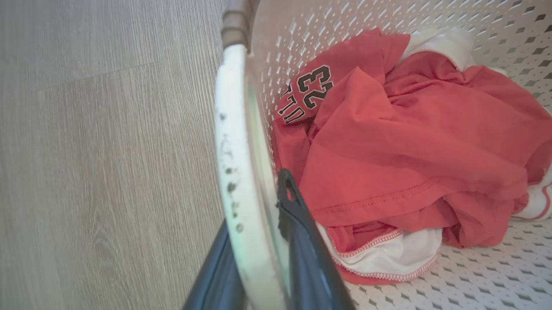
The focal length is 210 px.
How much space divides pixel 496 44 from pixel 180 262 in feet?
1.415

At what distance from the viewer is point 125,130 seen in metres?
0.288

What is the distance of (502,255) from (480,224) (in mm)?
42

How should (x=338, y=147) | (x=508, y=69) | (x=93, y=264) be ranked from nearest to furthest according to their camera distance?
(x=338, y=147) → (x=508, y=69) → (x=93, y=264)

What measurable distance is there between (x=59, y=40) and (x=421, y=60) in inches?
19.27

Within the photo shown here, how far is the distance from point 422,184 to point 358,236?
2.41 inches

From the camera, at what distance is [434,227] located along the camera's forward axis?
16.7 cm

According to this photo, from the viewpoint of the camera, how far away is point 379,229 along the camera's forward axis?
167mm

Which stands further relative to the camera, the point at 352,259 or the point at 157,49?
the point at 157,49

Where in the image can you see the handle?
(230, 129)

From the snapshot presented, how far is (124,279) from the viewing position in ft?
0.880

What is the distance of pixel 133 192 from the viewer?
0.916 feet

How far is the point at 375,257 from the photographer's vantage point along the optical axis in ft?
0.523

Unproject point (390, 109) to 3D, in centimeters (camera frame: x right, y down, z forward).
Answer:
(7.9, -2.7, 14.3)

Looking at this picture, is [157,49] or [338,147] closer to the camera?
[338,147]

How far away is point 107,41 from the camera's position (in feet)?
1.016

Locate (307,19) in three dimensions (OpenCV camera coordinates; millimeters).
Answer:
(24, -95, 154)

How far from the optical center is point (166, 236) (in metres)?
0.274
